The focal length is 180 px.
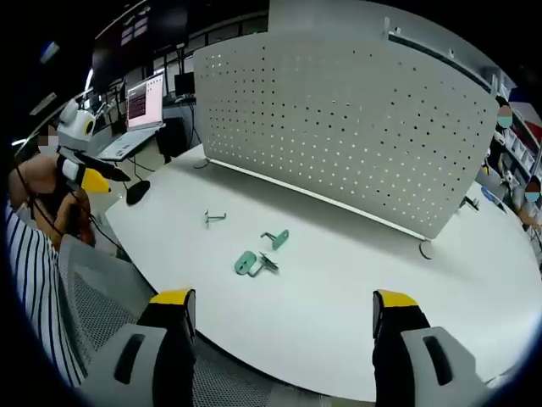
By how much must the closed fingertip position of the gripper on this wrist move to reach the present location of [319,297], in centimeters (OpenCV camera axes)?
(4.9, 8.5, 12.6)

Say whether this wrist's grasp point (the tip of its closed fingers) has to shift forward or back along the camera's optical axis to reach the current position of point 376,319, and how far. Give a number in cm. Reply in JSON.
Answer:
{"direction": "back", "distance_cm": 4.7}

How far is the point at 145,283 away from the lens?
0.794ft

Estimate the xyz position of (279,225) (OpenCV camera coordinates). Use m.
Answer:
(-0.005, 0.034, 0.363)

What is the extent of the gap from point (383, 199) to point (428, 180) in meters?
0.111

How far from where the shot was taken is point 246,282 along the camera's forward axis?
0.881 ft

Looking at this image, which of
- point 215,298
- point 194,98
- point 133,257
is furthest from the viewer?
point 194,98

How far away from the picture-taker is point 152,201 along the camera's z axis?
40.5 cm

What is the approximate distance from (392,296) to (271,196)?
364mm

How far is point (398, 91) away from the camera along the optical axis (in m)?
0.201

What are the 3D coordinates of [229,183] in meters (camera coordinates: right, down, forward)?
(-0.141, -0.066, 0.464)

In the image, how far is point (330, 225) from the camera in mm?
365

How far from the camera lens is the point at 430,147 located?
0.223 meters

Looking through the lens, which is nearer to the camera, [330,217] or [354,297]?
[354,297]

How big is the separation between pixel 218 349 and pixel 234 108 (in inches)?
19.37

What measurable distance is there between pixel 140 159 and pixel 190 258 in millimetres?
2969

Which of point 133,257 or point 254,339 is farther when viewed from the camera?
point 133,257

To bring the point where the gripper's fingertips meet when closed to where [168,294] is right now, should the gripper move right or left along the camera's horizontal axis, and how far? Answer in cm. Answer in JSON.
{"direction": "left", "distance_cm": 7.7}

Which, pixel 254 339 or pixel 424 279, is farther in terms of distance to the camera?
pixel 424 279

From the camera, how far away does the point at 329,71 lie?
238mm

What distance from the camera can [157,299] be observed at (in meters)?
0.072

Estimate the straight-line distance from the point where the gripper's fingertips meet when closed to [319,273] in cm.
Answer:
17.4

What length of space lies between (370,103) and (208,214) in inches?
15.49

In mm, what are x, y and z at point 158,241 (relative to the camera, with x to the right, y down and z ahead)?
(-263, 71, 314)

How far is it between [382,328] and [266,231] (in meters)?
0.297

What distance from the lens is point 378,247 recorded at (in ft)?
1.060

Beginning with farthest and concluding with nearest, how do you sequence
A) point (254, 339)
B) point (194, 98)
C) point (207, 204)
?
point (194, 98) → point (207, 204) → point (254, 339)
